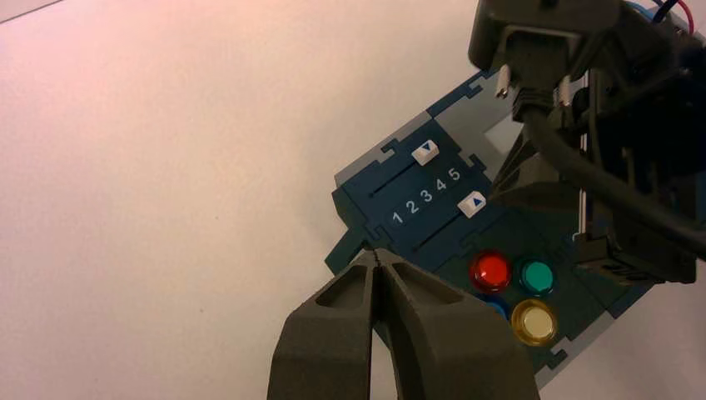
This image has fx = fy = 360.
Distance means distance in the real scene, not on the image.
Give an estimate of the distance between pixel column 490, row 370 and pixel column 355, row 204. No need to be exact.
225 mm.
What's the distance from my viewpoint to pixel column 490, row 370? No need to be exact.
69 mm.
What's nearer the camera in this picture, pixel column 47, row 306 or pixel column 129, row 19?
Pixel column 47, row 306.
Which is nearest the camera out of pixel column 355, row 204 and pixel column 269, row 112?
Pixel column 355, row 204.
